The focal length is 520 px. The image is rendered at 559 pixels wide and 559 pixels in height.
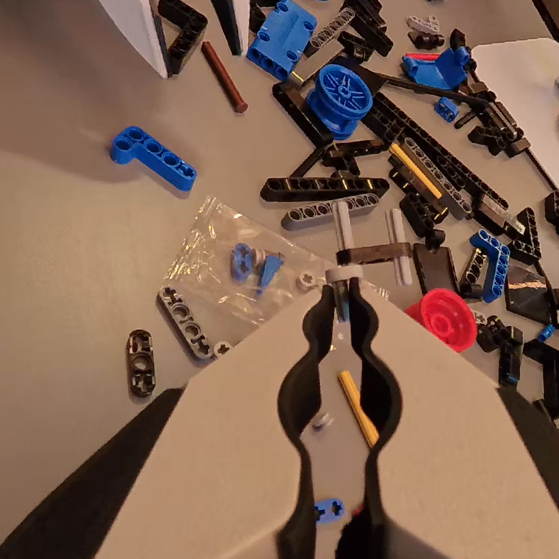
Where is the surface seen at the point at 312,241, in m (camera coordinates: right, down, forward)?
(0.017, -0.015, 0.241)

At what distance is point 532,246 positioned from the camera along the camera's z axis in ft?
0.972

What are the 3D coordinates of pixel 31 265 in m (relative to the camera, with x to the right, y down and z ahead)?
(-0.081, -0.002, 0.187)

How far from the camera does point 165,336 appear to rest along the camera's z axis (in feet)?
0.629

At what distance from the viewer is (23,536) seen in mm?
69

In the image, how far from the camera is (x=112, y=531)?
6.9cm

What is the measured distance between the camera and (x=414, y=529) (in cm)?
6.4

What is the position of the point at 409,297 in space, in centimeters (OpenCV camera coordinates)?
(6.5, 1.1, 24.8)

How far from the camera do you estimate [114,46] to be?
0.251 meters

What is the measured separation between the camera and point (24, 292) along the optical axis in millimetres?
181

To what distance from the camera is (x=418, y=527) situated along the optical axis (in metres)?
0.064

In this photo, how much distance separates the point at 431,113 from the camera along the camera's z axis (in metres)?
0.332
